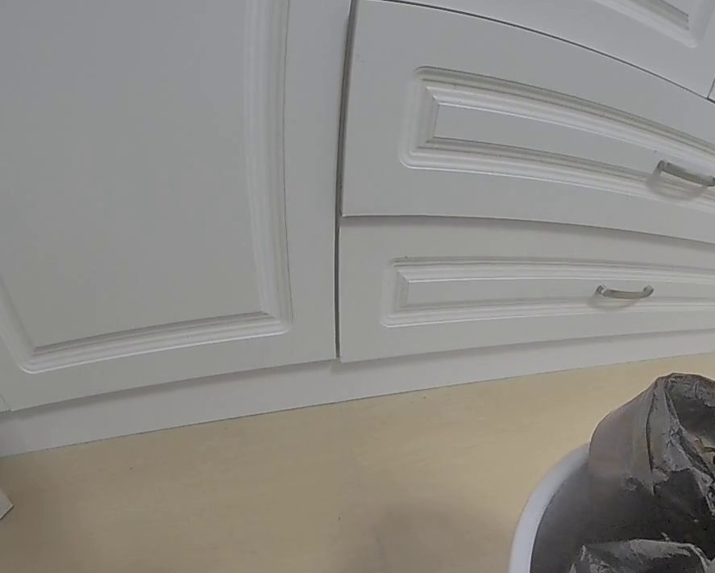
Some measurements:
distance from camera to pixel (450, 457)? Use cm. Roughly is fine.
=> 48 cm
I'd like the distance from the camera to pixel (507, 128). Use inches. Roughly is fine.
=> 15 in
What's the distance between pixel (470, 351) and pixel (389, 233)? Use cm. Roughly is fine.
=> 22 cm
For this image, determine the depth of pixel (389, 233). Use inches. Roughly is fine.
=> 17 in
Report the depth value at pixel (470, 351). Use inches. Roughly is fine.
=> 22 in
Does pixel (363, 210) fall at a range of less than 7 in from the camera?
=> no
